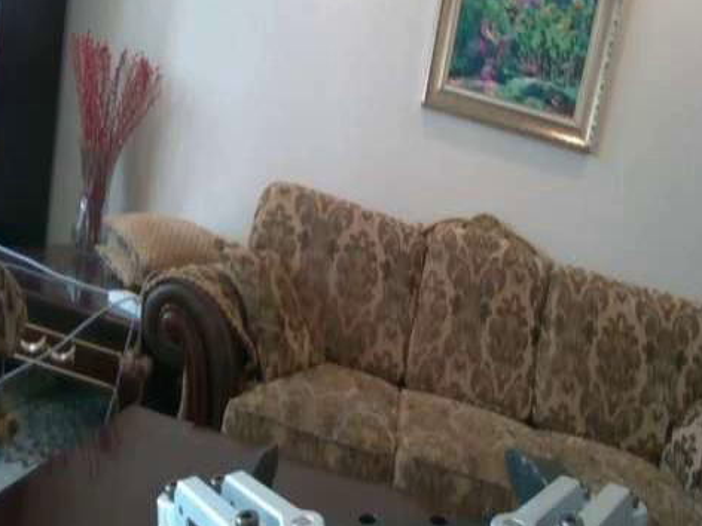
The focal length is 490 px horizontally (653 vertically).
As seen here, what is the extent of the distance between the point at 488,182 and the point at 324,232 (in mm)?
807

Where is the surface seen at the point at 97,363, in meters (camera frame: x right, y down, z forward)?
(-0.855, 0.255, 1.645)

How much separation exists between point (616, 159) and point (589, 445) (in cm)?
101.8

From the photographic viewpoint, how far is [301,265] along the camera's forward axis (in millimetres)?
2020

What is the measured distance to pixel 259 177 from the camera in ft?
7.782

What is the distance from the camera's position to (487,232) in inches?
81.92

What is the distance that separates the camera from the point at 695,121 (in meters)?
2.138

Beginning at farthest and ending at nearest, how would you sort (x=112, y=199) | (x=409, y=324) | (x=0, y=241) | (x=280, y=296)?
(x=112, y=199) > (x=0, y=241) > (x=409, y=324) > (x=280, y=296)

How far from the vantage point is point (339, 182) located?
7.662 feet

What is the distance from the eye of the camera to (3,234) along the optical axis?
7.442 feet

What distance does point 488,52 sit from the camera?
7.334ft

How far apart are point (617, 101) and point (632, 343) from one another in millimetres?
852

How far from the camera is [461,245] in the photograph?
79.77 inches

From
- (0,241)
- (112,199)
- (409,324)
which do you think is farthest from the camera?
(112,199)

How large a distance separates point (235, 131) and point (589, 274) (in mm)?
1686

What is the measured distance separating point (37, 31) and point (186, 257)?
45.32 inches

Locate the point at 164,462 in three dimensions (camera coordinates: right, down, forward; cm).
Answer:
(-34.9, 28.1, 90.1)

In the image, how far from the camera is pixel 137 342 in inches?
61.57

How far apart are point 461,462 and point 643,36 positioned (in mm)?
1737

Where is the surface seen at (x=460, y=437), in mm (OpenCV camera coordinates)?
(352, 420, 1519)

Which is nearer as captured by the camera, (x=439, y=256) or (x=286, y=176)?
(x=439, y=256)

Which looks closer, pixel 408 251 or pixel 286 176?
pixel 408 251

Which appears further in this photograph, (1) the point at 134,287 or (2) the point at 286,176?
(2) the point at 286,176
